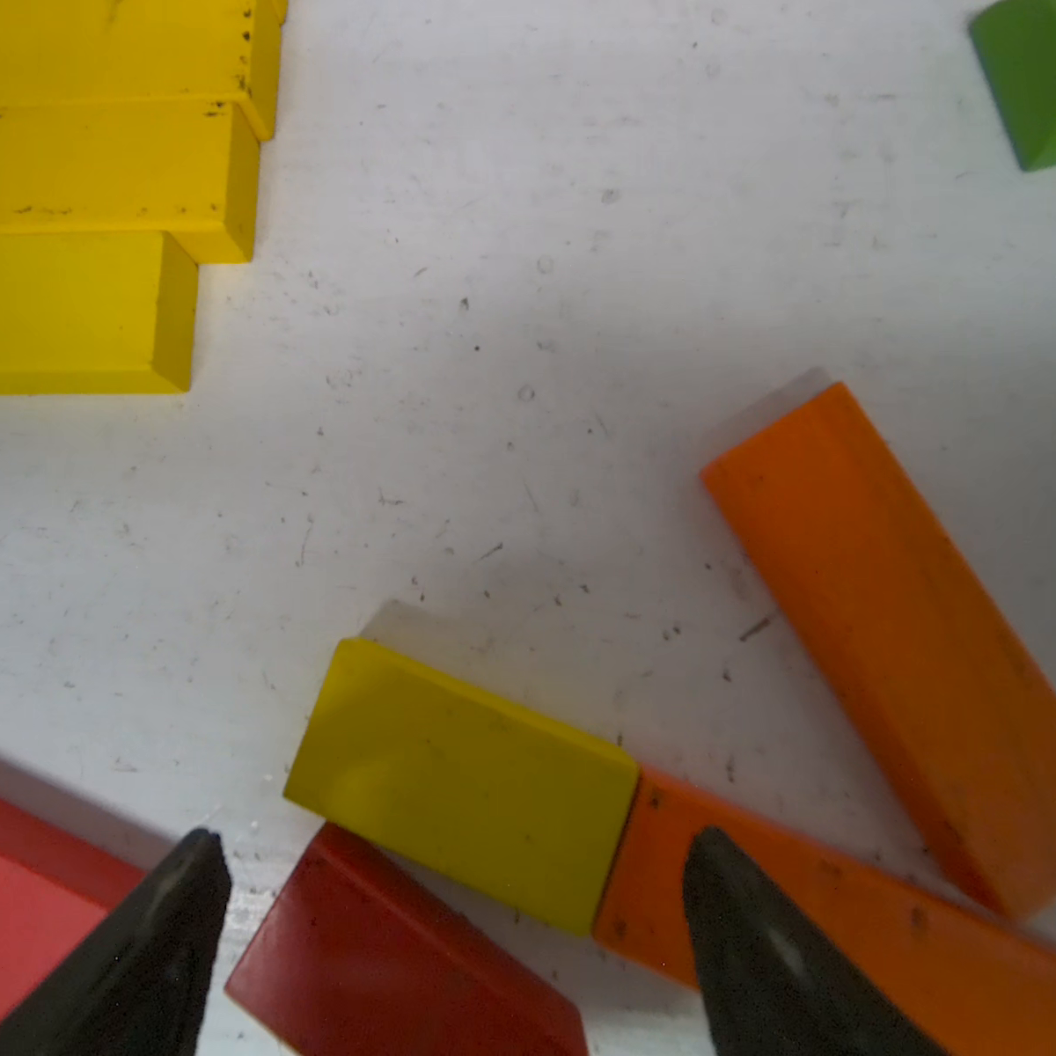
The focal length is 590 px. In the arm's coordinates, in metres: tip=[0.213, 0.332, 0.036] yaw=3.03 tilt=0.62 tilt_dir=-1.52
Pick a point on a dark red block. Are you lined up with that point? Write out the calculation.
Dark red block: pixel (391, 949)
Where the gripper would land if lowered straight down: (466, 830)
Gap right in the image ≈ -0.014 m
Gap up in the image ≈ -0.020 m
Image right, in the arm's axes = (cos(yaw), sin(yaw)) = (cos(3.03), sin(3.03)) = (-0.994, 0.111)
Image up, in the arm's axes = (-sin(yaw), cos(yaw)) = (-0.111, -0.994)
Move = gap right · image right + gap up · image up = -0.014 · (-0.994, 0.111) + (-0.020) · (-0.111, -0.994) = (0.016, 0.018) m
New position = tip + move = (0.213, 0.332) + (0.016, 0.018) = (0.229, 0.350) m
Distance to move = √(0.016² + 0.018²) = 0.024 m
Lined up (within 0.02 m)? 0.024 ≥ 0.02, so no
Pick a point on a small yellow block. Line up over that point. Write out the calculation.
Small yellow block: pixel (458, 786)
Where the gripper would land if lowered straight down: (466, 830)
Gap right in the image ≈ -0.002 m
Gap up in the image ≈ 0.007 m
Image right, in the arm's axes = (cos(yaw), sin(yaw)) = (cos(3.03), sin(3.03)) = (-0.994, 0.111)
Image up, in the arm's axes = (-sin(yaw), cos(yaw)) = (-0.111, -0.994)
Move = gap right · image right + gap up · image up = -0.002 · (-0.994, 0.111) + 0.007 · (-0.111, -0.994) = (0.001, -0.007) m
New position = tip + move = (0.213, 0.332) + (0.001, -0.007) = (0.214, 0.325) m
Distance to move = √(0.001² + (-0.007)²) = 0.007 m
Lined up to begin with (within 0.02 m)? 0.007 < 0.02, so yes
